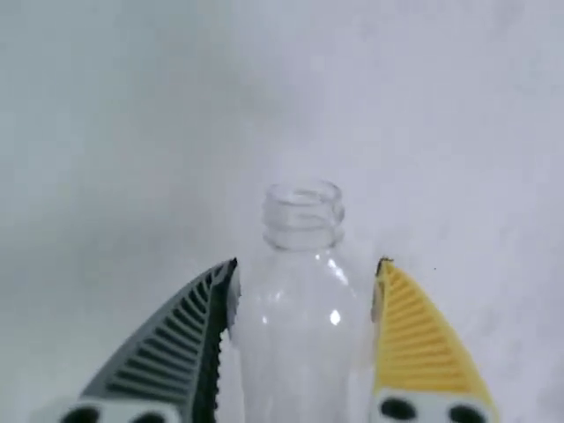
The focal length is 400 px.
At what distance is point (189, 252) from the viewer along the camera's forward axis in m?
0.237

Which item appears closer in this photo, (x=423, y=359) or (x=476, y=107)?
(x=423, y=359)

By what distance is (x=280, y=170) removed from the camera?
241 millimetres

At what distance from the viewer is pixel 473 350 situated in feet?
0.743

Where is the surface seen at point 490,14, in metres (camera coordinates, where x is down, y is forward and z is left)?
(-0.123, 0.248, -0.129)

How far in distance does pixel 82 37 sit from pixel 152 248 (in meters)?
0.142

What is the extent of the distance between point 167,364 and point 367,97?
0.203 m

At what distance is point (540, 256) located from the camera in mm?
231

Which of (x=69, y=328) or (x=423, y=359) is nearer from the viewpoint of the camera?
(x=423, y=359)

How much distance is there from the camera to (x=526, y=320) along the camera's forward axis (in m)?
0.227

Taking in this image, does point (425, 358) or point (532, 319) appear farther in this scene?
point (532, 319)

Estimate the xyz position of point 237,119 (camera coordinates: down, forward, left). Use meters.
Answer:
(-0.057, 0.245, 0.028)

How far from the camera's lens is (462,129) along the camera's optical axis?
0.240 metres

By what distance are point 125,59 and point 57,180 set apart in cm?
8.6

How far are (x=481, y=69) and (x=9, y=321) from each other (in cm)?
32.2

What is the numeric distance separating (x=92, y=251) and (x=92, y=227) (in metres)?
0.014

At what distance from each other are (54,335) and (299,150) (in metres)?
0.181

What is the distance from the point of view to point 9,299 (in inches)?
9.33

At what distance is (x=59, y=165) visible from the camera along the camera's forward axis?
0.244m

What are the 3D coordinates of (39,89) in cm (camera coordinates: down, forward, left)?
(-7.7, 24.9, 15.3)

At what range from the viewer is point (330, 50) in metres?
0.248
